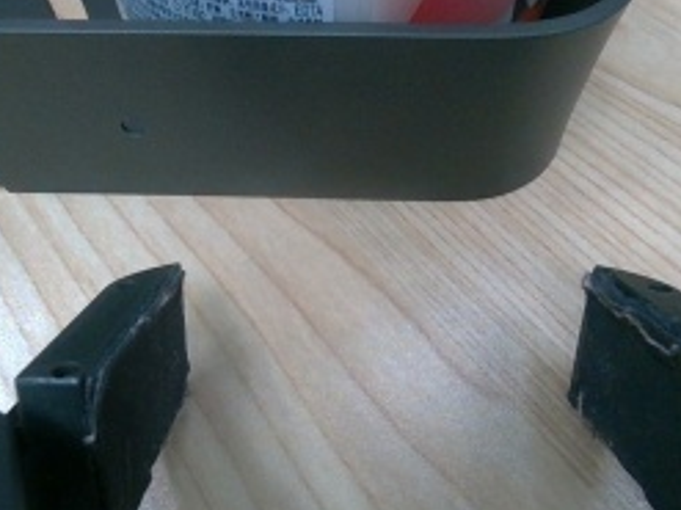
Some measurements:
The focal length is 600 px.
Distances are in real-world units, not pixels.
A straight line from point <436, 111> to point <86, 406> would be 3 inches long.
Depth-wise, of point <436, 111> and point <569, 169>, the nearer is point <436, 111>.
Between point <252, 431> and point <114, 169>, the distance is 2 inches.
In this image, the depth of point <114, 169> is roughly 5 inches.
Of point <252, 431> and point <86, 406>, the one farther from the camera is point <252, 431>.
